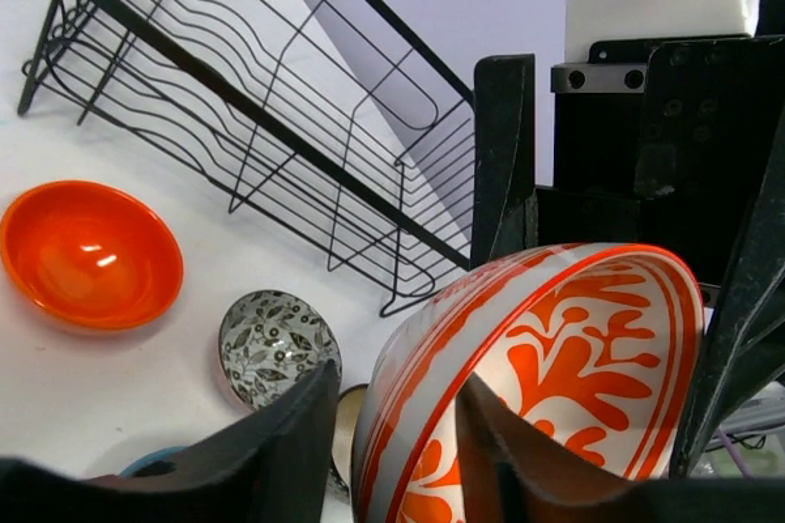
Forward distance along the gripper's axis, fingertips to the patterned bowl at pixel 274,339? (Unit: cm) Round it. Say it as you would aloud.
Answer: twenty centimetres
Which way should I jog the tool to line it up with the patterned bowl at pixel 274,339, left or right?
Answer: left
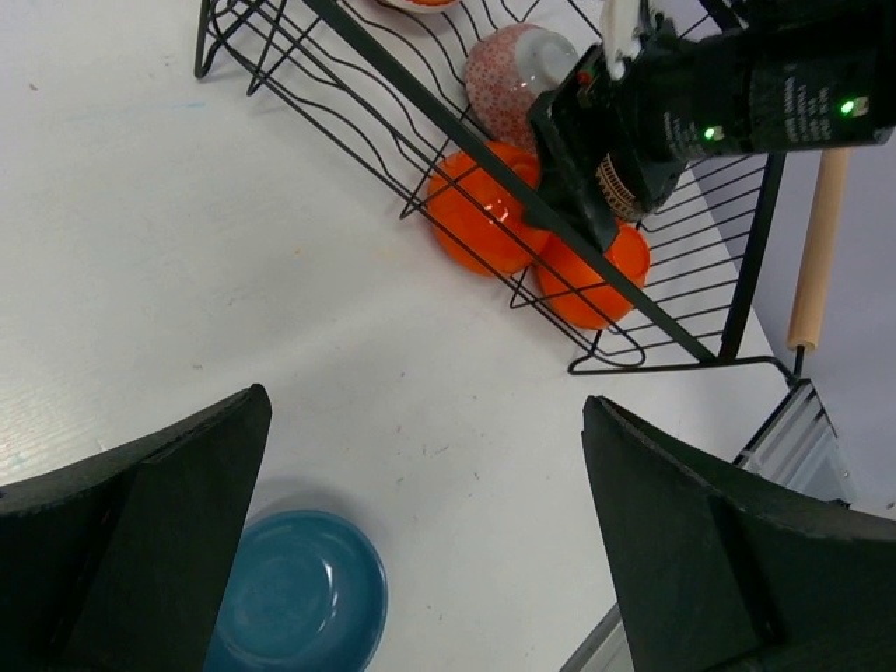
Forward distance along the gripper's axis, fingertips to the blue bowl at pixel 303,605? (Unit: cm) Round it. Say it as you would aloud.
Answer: one centimetre
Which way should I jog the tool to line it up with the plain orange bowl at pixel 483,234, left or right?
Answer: right
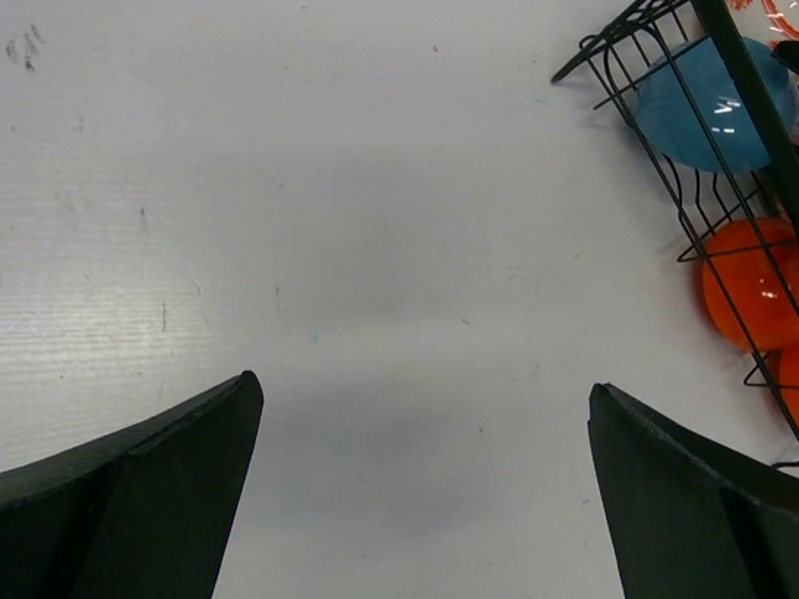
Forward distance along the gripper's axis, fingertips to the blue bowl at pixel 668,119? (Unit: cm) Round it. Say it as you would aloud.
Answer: twenty-nine centimetres
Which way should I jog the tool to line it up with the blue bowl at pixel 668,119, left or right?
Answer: right
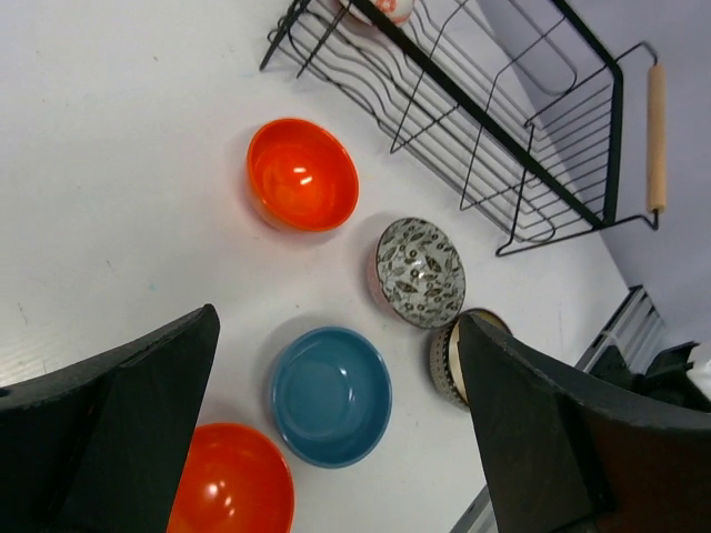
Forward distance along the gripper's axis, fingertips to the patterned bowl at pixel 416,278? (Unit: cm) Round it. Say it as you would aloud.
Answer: twenty-three centimetres
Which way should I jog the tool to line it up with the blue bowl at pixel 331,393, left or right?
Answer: left
